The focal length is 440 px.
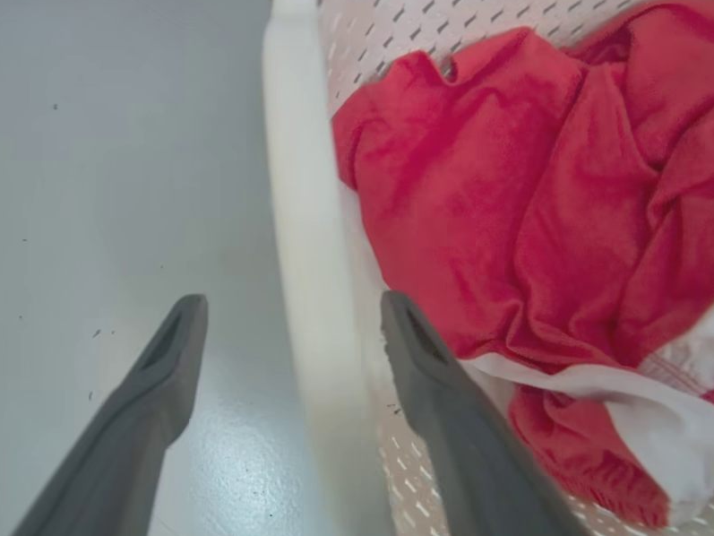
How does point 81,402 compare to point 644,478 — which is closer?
point 644,478

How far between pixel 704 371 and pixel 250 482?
0.20 metres

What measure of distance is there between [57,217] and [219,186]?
82mm

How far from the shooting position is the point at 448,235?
0.21 m

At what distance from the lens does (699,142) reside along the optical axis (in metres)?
0.17

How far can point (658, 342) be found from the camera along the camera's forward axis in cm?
18.1

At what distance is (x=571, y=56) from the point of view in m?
0.20

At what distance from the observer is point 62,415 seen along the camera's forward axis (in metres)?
0.21

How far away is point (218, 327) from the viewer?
0.717 feet

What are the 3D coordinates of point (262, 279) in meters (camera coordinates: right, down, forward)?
(-0.049, 0.006, 0.221)

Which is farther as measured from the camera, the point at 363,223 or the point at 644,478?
the point at 363,223

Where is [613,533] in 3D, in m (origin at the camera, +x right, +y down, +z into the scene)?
(0.091, 0.095, 0.172)

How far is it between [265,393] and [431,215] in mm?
122

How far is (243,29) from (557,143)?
0.16 m

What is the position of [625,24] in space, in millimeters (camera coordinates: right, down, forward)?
(116, -106, 195)

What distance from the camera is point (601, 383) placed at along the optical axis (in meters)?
0.17

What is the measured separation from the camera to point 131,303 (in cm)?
21.0

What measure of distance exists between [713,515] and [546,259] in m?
0.11

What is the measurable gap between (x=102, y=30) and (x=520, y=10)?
194 mm

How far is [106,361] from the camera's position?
0.21 m
